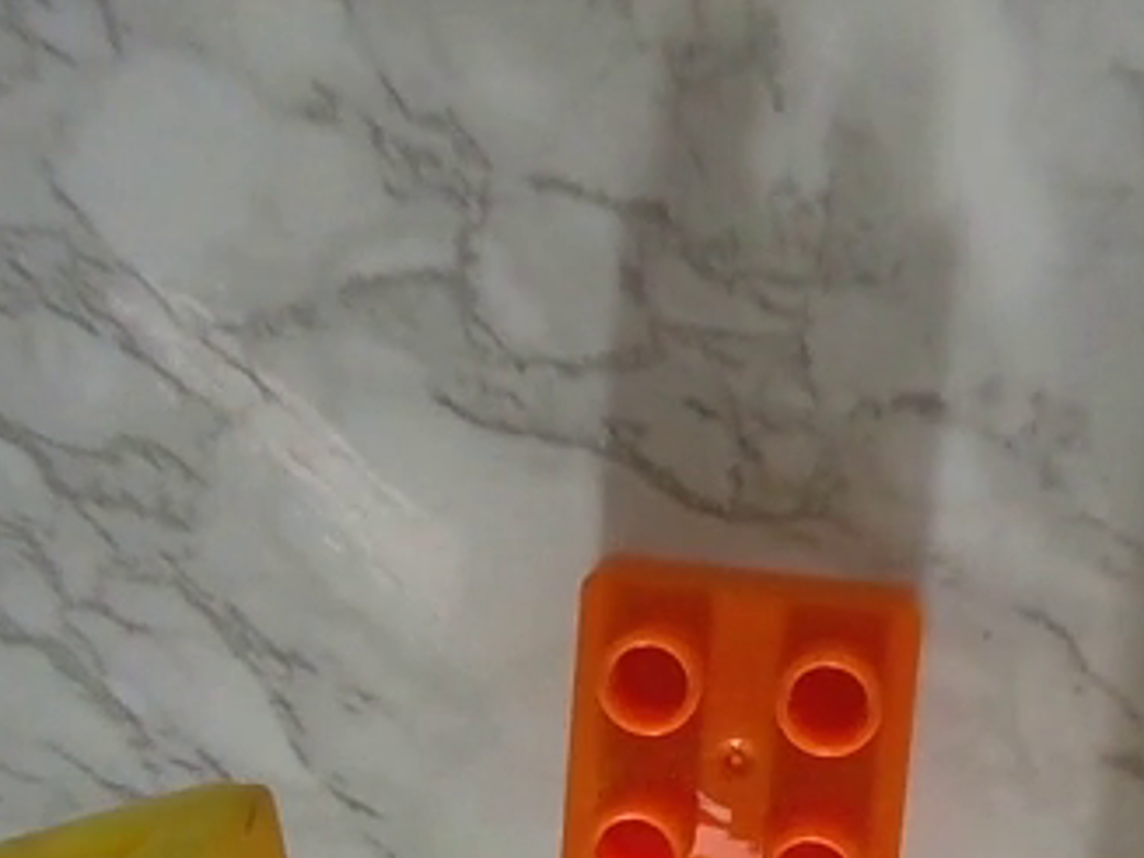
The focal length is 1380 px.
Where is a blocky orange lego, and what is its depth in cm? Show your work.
Pixel: (743, 716)
Edges: (572, 729), (906, 763)
Span in pixels = √((906 − 572)² + (763 − 729)²) = 336 px
True span ≈ 3.1 cm
Distance = focal length × true span ÷ span in pixels = 1380 × 3.1 ÷ 336 = 12.7 cm
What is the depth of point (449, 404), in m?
0.137
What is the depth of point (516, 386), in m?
0.136
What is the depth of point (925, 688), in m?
0.134
